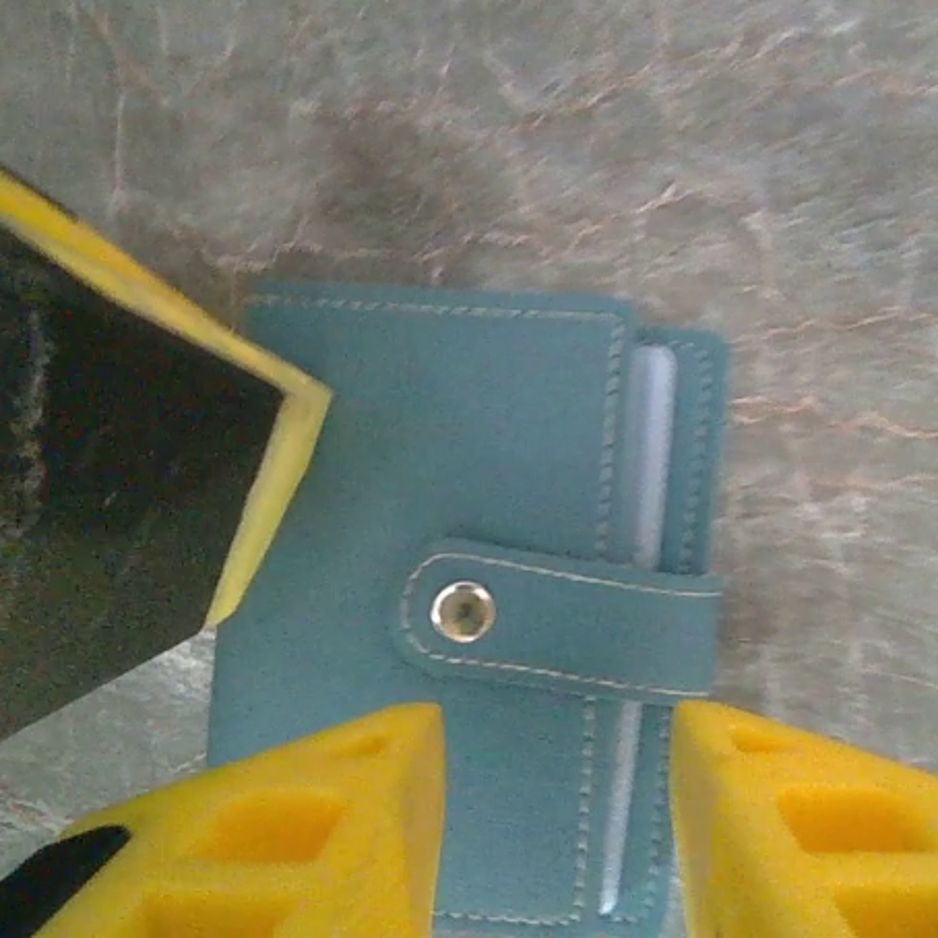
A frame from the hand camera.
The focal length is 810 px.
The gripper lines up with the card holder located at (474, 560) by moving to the left.
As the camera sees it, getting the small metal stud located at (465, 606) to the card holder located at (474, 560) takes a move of 0.1 cm to the right, 0.7 cm up and 0.0 cm forward.
